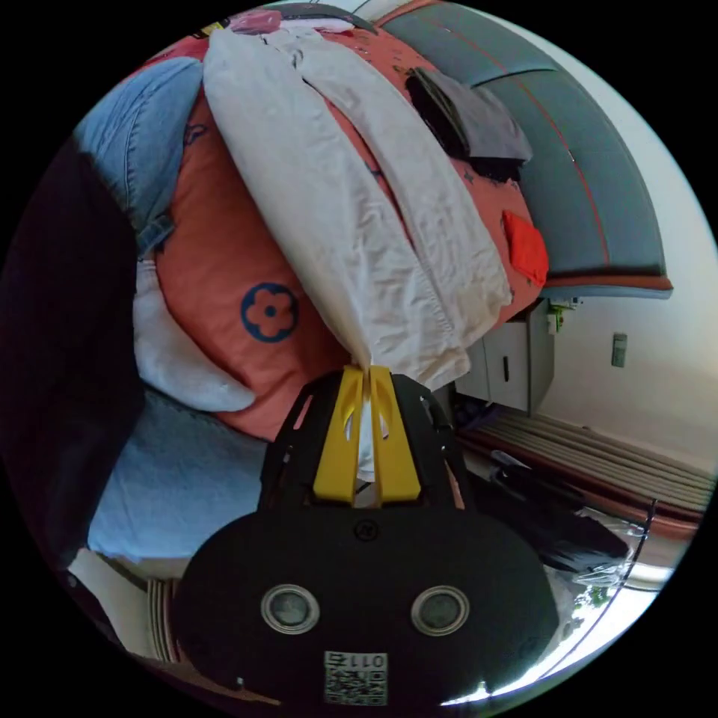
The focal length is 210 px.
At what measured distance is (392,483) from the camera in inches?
2.43

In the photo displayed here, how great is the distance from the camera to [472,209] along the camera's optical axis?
1.177 ft

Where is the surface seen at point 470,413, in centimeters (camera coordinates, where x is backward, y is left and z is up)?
(-117.5, -66.6, -27.6)

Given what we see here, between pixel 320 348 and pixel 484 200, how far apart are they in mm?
591

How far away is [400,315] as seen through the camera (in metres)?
0.287

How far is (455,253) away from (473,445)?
1.220 meters

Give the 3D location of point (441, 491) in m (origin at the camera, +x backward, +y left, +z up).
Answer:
(-0.058, -0.025, -0.039)

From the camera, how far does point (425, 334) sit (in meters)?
0.308

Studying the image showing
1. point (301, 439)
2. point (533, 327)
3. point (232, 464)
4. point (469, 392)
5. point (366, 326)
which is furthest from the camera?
point (469, 392)

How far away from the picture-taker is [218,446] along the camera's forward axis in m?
0.202

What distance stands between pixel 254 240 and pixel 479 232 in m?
0.455

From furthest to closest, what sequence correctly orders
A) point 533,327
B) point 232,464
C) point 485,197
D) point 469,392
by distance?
1. point 469,392
2. point 533,327
3. point 485,197
4. point 232,464

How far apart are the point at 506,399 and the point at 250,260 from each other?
3.688 ft

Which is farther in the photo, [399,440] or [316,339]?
[316,339]

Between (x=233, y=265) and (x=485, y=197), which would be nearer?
(x=233, y=265)

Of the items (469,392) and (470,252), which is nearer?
(470,252)

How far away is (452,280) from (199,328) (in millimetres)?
405

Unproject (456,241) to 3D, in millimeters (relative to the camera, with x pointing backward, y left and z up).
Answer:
(-349, -187, 248)

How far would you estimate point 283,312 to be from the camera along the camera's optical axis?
24.2 cm

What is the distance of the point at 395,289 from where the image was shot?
274 mm

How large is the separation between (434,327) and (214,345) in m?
0.300

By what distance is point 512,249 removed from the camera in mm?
456

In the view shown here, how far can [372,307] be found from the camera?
0.278 meters
